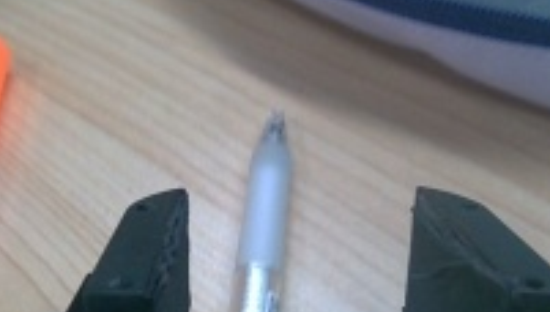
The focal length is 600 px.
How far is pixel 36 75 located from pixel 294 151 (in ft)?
0.329

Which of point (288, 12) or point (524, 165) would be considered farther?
point (288, 12)

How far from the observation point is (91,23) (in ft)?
0.744

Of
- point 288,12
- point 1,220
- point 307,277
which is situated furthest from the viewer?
point 288,12

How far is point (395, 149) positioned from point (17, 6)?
16.4 cm

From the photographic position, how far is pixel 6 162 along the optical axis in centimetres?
18.4

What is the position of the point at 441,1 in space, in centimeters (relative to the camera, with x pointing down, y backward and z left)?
(-3.8, -15.1, -4.1)

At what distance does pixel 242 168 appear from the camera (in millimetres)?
173

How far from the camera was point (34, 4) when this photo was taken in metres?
0.240

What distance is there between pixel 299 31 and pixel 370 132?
0.173ft

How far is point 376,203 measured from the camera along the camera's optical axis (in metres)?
0.161

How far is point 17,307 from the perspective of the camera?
0.150 m

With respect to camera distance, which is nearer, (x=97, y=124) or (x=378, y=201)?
(x=378, y=201)

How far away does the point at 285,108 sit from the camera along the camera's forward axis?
187mm

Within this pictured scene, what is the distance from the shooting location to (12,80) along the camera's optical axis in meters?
0.210

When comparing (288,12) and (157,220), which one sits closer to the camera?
(157,220)

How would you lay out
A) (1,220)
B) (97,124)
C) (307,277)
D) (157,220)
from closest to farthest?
(157,220) < (307,277) < (1,220) < (97,124)

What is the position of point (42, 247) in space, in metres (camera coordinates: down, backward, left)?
(0.026, -0.162, 0.065)

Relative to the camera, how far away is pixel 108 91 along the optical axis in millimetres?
201

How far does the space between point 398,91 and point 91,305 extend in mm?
138

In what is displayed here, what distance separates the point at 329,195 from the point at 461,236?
7.9 cm

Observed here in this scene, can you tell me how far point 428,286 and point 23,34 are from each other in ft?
0.630

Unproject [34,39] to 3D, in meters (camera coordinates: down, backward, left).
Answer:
(-0.044, -0.225, 0.091)
